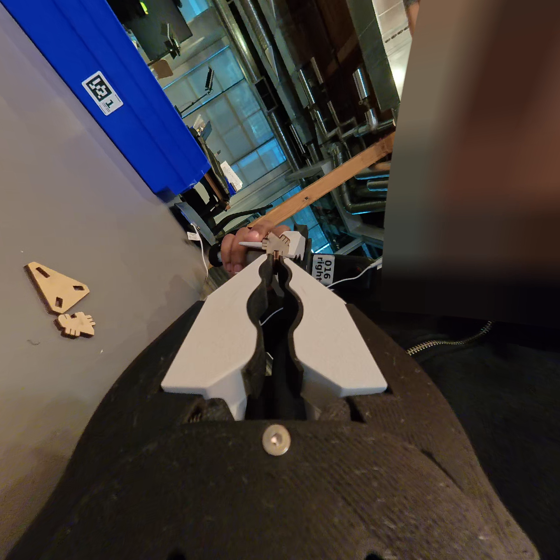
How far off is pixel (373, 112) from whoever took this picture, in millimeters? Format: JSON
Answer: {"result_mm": 2603}
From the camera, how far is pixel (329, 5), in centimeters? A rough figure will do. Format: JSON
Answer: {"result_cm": 308}
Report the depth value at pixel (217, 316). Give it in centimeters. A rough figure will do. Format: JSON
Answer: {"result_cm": 9}
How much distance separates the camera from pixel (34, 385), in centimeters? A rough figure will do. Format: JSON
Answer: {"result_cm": 9}
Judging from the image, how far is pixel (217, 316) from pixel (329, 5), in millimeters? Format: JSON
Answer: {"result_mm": 4731}
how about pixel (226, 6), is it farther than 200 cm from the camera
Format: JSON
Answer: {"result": true}
